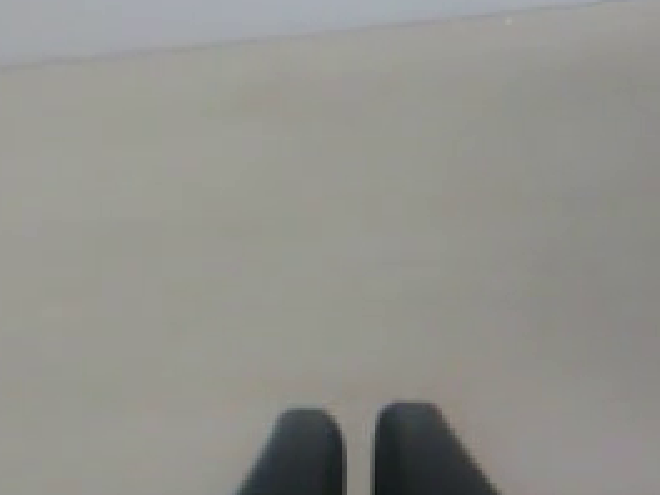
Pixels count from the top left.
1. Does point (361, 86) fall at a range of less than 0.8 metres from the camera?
yes
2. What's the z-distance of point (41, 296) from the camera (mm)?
about 497 millimetres
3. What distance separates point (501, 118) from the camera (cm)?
about 57.6 centimetres
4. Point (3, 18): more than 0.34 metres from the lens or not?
yes
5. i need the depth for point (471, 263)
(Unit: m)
about 0.474 metres
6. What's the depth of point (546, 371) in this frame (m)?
about 0.416 metres
